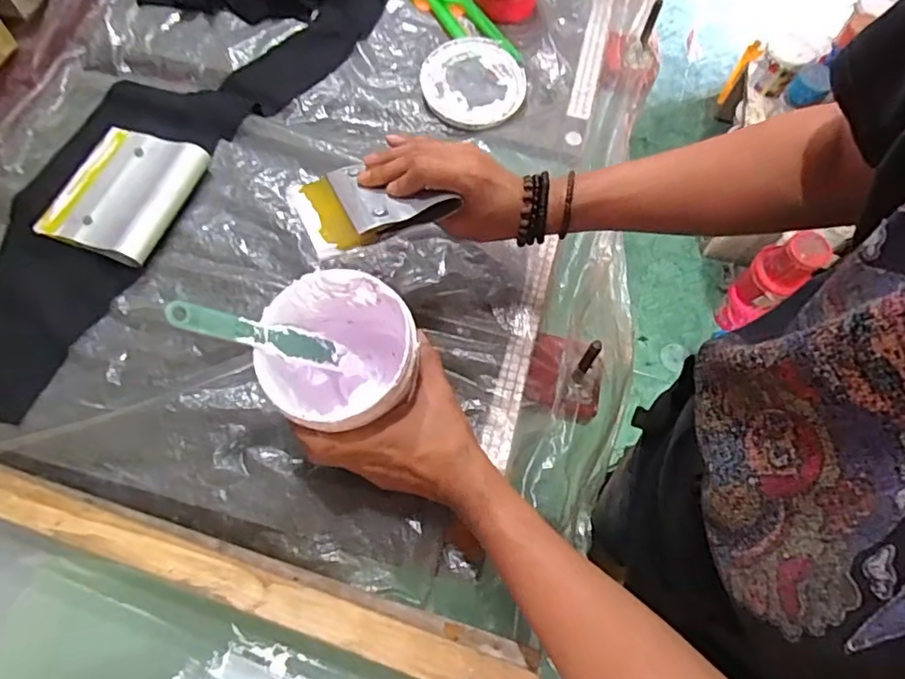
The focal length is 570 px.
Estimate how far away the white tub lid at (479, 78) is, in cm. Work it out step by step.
Edges: (419, 83), (527, 83)
True span: about 13.8 cm
Span in pixels = 527 - 419 = 108 px
Depth = focal length * true span / span in pixels = 570 * 13.8 / 108 = 72.8 cm
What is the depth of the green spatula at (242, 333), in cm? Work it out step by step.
Edges: (164, 309), (341, 355)
True span: about 14.5 cm
Span in pixels = sqrt((341 - 164)^2 + (355 - 309)^2) = 183 px
Depth = focal length * true span / span in pixels = 570 * 14.5 / 183 = 45.2 cm
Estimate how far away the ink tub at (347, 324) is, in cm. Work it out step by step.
Edges: (252, 351), (418, 350)
True span: about 14.4 cm
Span in pixels = sqrt((418 - 252)^2 + (351 - 350)^2) = 166 px
Depth = focal length * true span / span in pixels = 570 * 14.4 / 166 = 49.4 cm
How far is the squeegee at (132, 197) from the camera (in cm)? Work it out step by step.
Edges: (32, 229), (210, 157)
True span: about 21.1 cm
Span in pixels = sqrt((210 - 32)^2 + (229 - 157)^2) = 192 px
Depth = focal length * true span / span in pixels = 570 * 21.1 / 192 = 62.6 cm
